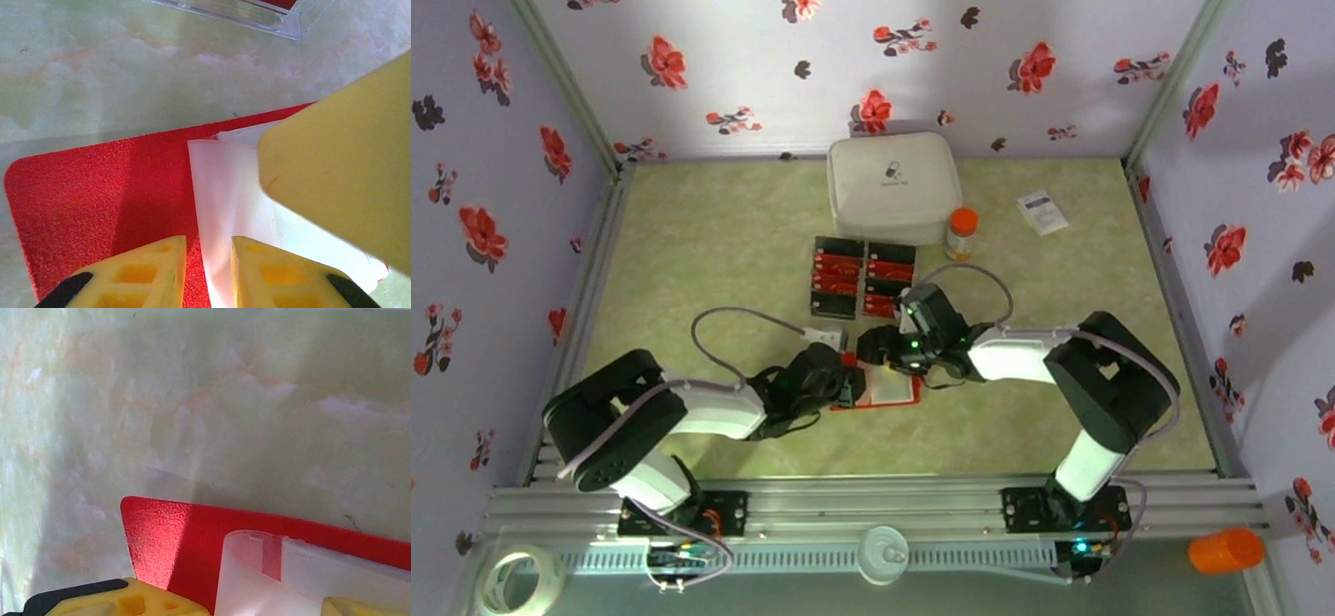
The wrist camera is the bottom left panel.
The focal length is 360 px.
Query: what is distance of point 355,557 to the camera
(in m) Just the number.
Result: 0.096
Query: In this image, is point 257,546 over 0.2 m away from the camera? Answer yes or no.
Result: No.
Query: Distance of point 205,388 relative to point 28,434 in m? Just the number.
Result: 0.200
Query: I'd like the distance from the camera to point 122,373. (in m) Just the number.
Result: 0.176
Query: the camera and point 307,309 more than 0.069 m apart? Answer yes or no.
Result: Yes.
